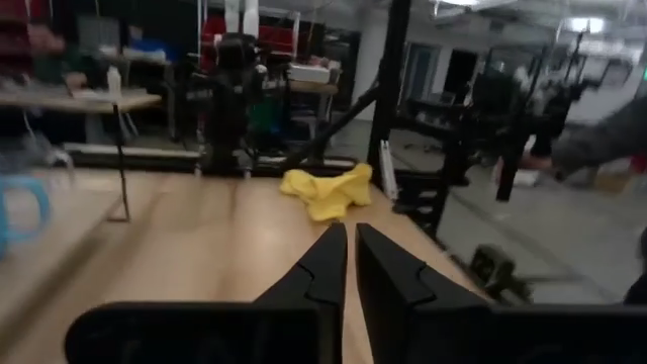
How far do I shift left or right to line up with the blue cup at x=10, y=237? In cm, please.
Left 35.0 centimeters.
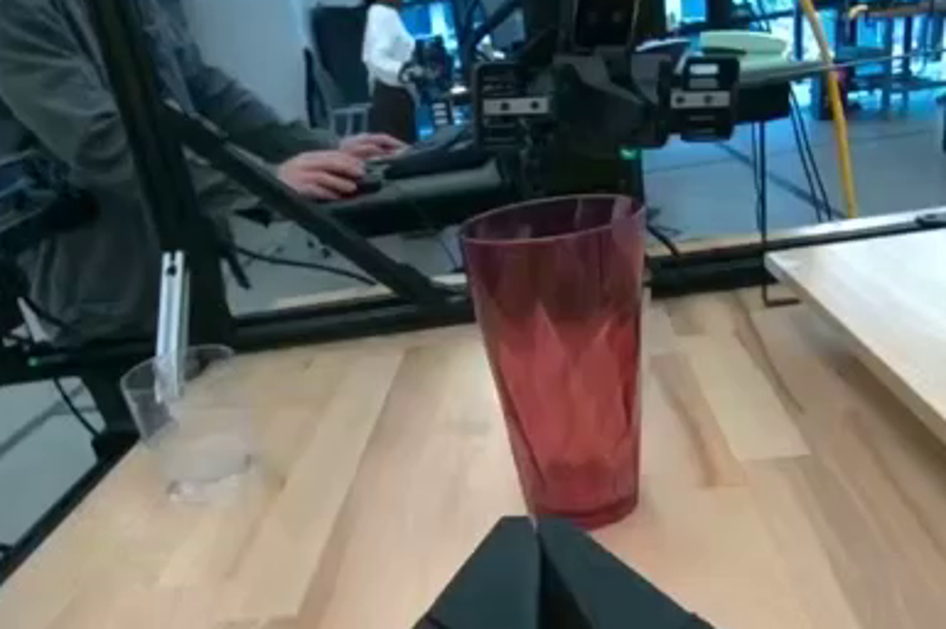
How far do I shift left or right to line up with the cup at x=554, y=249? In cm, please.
Right 2.6 centimeters.
